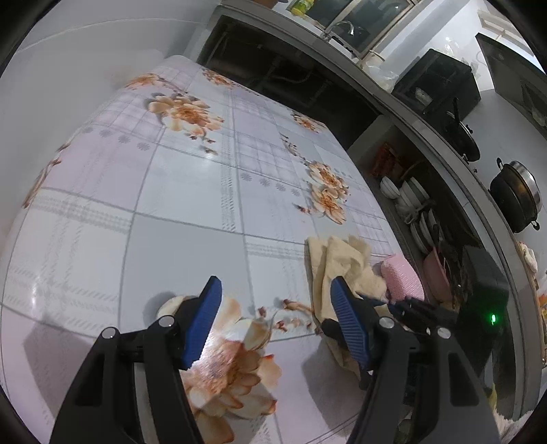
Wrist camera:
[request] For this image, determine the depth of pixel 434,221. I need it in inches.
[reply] About 28.5 in.
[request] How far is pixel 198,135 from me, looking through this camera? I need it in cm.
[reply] I'd estimate 19.7 cm.
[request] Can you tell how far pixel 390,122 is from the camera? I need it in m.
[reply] Roughly 0.872 m.
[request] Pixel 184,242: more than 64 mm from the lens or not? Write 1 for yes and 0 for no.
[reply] 1
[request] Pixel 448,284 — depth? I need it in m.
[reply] Close to 0.587 m.
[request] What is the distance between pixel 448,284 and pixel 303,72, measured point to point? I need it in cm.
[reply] Around 139.0 cm.
